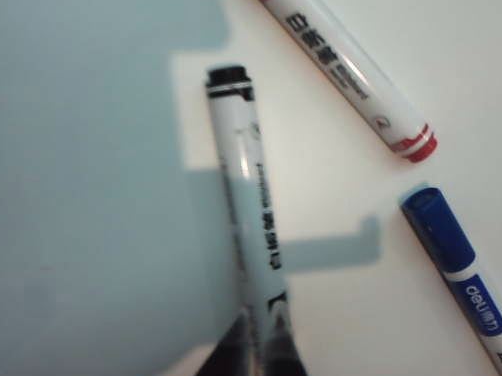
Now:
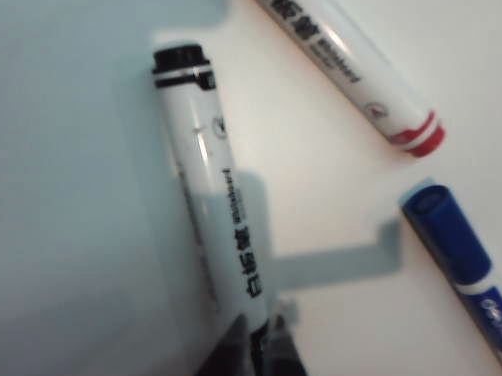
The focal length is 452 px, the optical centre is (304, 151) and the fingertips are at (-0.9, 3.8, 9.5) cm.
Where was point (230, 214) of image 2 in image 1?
[260, 200]
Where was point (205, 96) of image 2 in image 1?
[246, 105]
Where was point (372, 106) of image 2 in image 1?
[377, 119]
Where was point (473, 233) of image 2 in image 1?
[459, 227]
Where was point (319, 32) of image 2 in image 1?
[337, 59]
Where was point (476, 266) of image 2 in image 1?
[461, 256]
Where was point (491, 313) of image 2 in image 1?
[474, 299]
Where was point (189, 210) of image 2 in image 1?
[227, 196]
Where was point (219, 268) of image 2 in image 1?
[249, 243]
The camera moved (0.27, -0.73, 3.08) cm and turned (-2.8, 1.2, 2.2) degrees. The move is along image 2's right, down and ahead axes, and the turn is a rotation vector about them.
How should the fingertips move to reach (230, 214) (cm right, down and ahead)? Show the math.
In image 1: (260, 200)
Lens distortion: small
Corrected for the turn = (260, 200) rotated by (2.8, -1.2, -2.2) degrees = (252, 180)
Parallax in y = 180 − 214 = -34 px
Pixels from centre = 180 − 151 = 29 px
Depth = (focal length × move down − pixels from centre × move ahead) / parallax = (452 × (-0.73) − 29 × 3.08) / (-34) = (-329.96 − 89.32) / (-34) = -419.28 / (-34) = 12.3 cm
Right of the camera = (x − centre x) × depth / focal length = (230 − 304) × 12.3 / 452 = -2.0 cm
Down from the camera = (y − centre y) × depth / focal length = (214 − 151) × 12.3 / 452 = 1.7 cm
Offset = (right, down, depth) − fingertips = (-2.0, 1.7, 12.3) − (-0.9, 3.8, 9.5) = (-1.1, -2.1, 2.8) cm
Between the fingers? no
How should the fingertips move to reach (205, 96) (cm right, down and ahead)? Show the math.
In image 1: (246, 105)
Lens distortion: small
Corrected for the turn = (246, 105) rotated by (2.8, -1.2, -2.2) degrees = (234, 85)
Parallax in x = 234 − 205 = 29 px
Pixels from centre = 234 − 304 = -70 px
Depth = (focal length × move right − pixels from centre × move ahead) / parallax = (452 × 0.27 − (-70) × 3.08) / 29 = (122.04 − (-215.6)) / 29 = 337.64 / 29 = 11.6 cm
Right of the camera = (x − centre x) × depth / focal length = (205 − 304) × 11.6 / 452 = -2.5 cm
Down from the camera = (y − centre y) × depth / focal length = (96 − 151) × 11.6 / 452 = -1.4 cm
Offset = (right, down, depth) − fingertips = (-2.5, -1.4, 11.6) − (-0.9, 3.8, 9.5) = (-1.6, -5.2, 2.1) cm
Between the fingers? no
